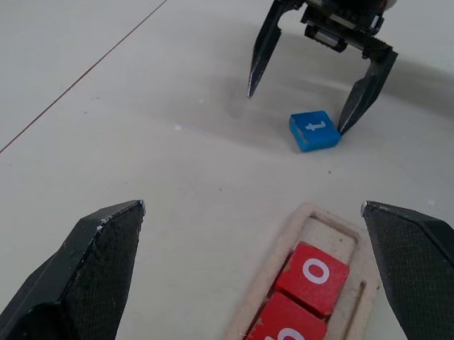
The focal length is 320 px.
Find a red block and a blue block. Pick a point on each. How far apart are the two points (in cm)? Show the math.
Red block: pixel (286, 334), depth ~ 15.1 cm
Blue block: pixel (314, 130), depth ~ 22.9 cm
Offset across the image ~ 11.7 cm
Depth offset = 22.9 - 15.1 = 7.8 cm
Distance = sqrt(offset across the image**2 + depth offset**2) = sqrt(11.7**2 + 7.8**2) = 14.1 cm
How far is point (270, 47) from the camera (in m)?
0.236
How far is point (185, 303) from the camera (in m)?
0.164
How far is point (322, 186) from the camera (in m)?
0.211
